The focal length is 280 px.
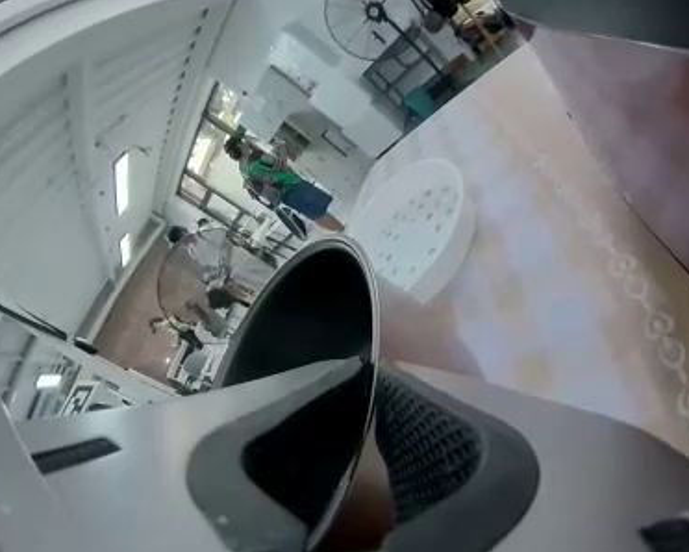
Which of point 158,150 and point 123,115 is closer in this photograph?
point 123,115

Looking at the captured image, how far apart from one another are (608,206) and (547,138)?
0.411 feet

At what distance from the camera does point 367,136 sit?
2.71 metres

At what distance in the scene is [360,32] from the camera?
2167mm

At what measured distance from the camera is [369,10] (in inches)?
60.38

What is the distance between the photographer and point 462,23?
178.2 cm

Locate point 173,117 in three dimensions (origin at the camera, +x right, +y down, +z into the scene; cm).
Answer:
(-263.9, -225.1, 346.4)

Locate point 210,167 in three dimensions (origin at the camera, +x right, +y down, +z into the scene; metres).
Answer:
(-2.515, -1.911, 4.686)

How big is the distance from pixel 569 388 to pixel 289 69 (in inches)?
127.12

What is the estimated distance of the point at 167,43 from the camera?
2040 mm

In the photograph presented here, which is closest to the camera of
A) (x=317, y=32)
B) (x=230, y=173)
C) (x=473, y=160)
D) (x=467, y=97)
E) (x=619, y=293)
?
(x=619, y=293)

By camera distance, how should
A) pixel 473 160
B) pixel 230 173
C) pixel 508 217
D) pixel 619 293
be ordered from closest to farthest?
pixel 619 293 → pixel 508 217 → pixel 473 160 → pixel 230 173

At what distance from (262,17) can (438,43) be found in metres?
1.92

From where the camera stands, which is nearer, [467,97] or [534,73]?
[534,73]

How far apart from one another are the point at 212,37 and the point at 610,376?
13.079 feet

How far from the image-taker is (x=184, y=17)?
6.275 feet

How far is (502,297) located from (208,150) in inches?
208.89

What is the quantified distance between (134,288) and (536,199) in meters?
6.35

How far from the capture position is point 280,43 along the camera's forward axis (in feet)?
7.18

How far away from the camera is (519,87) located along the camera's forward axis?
0.30m

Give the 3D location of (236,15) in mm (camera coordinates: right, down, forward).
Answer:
(-1294, -2779, 2203)

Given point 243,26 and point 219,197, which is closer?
point 243,26

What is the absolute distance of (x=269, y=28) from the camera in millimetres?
2300
